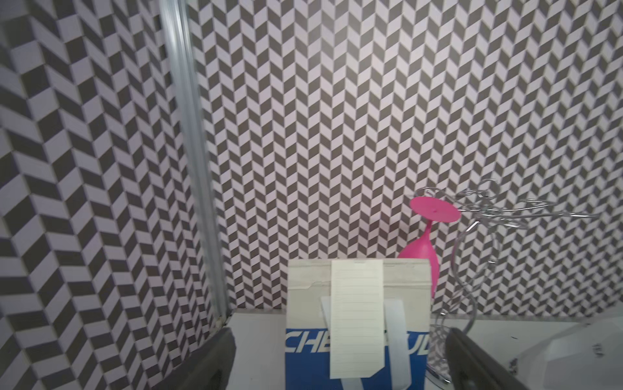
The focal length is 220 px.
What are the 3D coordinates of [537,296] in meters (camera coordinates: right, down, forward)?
(0.555, 0.217, 0.582)

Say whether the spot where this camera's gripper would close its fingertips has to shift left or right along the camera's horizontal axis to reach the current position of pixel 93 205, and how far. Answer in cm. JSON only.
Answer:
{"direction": "left", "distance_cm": 29.1}

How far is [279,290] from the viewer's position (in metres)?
0.60

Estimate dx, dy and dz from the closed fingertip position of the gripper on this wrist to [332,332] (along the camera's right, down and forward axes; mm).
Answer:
(3, 110, 209)

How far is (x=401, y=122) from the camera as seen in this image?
472 millimetres

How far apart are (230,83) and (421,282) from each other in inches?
19.85

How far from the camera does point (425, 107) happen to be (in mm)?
461

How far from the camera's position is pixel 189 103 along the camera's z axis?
42.4 centimetres

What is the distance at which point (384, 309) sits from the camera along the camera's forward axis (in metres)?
0.30

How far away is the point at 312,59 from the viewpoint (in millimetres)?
441

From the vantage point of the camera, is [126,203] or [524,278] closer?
[126,203]

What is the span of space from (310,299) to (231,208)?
339mm

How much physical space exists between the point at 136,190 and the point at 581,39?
2.700 feet

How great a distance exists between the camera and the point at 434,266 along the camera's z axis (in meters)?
0.38

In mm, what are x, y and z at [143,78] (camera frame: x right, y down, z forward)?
(-282, -184, 329)

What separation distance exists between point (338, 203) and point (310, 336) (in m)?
0.29

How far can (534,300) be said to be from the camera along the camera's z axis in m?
0.59

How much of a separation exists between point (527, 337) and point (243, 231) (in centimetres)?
74.7

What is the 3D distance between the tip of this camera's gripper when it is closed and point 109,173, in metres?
0.36

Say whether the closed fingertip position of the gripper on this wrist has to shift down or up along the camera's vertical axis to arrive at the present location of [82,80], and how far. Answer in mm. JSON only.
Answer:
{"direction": "up", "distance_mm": 188}

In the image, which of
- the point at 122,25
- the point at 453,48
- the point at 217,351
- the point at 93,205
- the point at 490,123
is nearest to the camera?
the point at 217,351

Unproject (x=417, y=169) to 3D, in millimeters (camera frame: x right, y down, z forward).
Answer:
(201, -86, 502)

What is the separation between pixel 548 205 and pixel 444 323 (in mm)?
365

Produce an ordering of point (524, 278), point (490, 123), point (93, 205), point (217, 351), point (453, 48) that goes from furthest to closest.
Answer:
1. point (524, 278)
2. point (490, 123)
3. point (453, 48)
4. point (93, 205)
5. point (217, 351)

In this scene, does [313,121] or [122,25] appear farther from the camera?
[313,121]

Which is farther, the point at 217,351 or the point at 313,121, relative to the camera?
the point at 313,121

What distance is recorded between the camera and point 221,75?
45.1 cm
